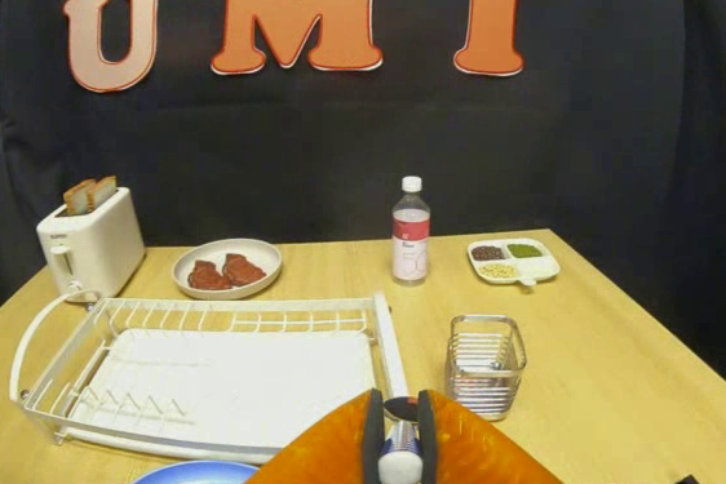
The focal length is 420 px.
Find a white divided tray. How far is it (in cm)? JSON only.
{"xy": [513, 260], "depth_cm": 71.8}
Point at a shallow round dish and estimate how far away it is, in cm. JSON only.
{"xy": [226, 267], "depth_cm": 69.3}
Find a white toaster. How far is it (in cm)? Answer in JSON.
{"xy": [89, 243], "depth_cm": 52.5}
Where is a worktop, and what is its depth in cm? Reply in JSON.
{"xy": [629, 372], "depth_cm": 42.9}
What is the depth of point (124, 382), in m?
0.397
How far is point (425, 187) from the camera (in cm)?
90.9
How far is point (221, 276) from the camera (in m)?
0.672
